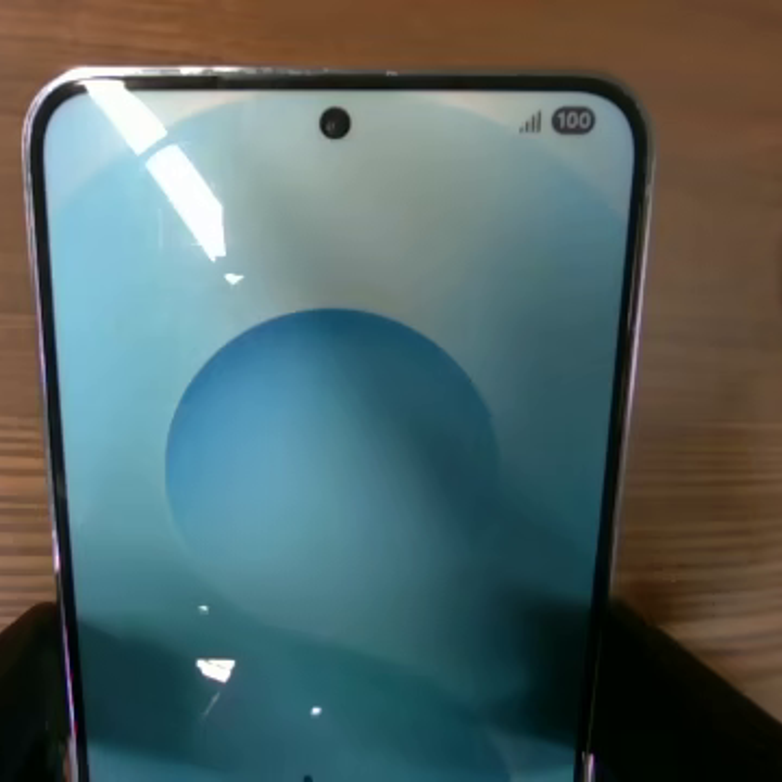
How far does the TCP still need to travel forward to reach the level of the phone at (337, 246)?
Around 0.012 metres

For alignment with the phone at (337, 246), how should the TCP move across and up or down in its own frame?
0.002 metres right and 0.051 metres up

